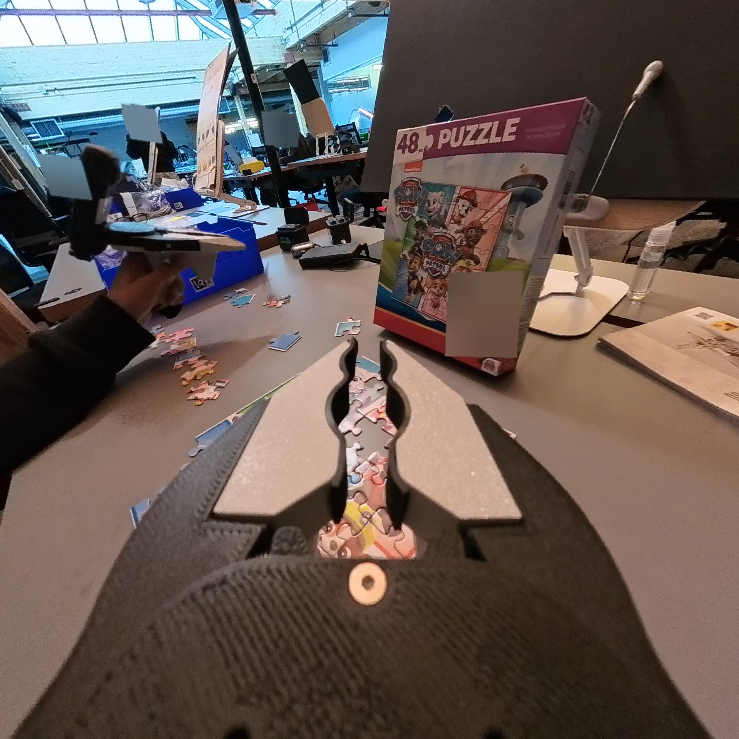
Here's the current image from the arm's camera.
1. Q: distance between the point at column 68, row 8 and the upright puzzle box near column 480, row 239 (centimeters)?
795.2
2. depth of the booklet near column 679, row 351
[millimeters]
292
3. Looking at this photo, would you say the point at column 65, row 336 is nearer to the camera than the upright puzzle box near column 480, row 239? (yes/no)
no
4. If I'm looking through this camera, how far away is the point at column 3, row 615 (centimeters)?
20.9
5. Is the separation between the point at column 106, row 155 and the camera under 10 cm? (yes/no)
no
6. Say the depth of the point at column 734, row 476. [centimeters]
20.4
